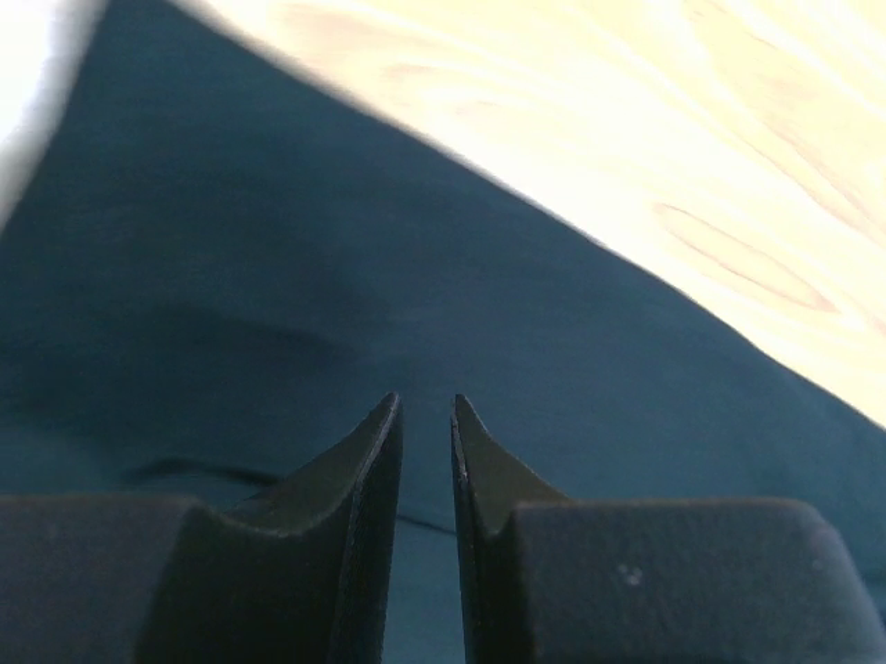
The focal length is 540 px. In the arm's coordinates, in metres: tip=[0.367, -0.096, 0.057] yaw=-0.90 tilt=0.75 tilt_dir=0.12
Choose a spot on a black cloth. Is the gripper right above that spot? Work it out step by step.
Black cloth: pixel (238, 259)
Spot straight below the gripper: (375, 366)
Gap right in the image ≈ -0.041 m
Gap up in the image ≈ 0.039 m
Image right, in the arm's axes = (cos(yaw), sin(yaw)) = (cos(-0.90), sin(-0.90)) = (0.622, -0.783)
Image up, in the arm's axes = (-sin(yaw), cos(yaw)) = (0.783, 0.622)
Move = gap right × image right + gap up × image up = -0.041 × (0.622, -0.783) + 0.039 × (0.783, 0.622) = (0.005, 0.056) m
New position = tip + move = (0.367, -0.096) + (0.005, 0.056) = (0.372, -0.040) m
Length of the move = √(0.005² + 0.056²) = 0.056 m
Lined up (within 0.02 m)? 0.056 ≥ 0.02, so no
